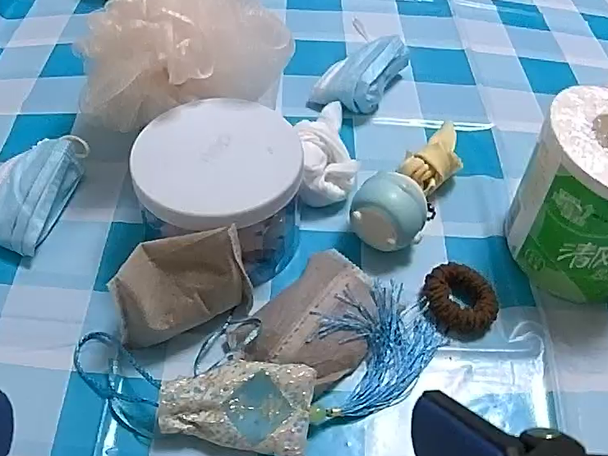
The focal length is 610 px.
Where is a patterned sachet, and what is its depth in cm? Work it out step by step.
Location: (236, 417)
Opposite edges: (160, 389), (311, 415)
Size in the image = √((311 − 160)² + (415 − 389)²) = 153 px
True size ≈ 7.8 cm
Depth = focal length × true size ÷ size in the image = 610 × 7.8 ÷ 153 = 31.1 cm
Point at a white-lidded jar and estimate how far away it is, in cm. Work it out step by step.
Location: (216, 171)
Opposite edges: (132, 184), (296, 194)
Size in the image = √((296 − 132)² + (194 − 184)²) = 164 px
True size ≈ 9.0 cm
Depth = focal length × true size ÷ size in the image = 610 × 9.0 ÷ 164 = 33.5 cm
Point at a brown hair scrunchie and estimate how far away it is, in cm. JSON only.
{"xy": [460, 300], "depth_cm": 35.5}
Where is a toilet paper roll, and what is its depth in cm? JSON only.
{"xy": [593, 195], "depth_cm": 28.2}
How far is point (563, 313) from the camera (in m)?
0.340
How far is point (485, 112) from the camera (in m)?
0.460
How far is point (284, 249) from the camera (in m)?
0.369
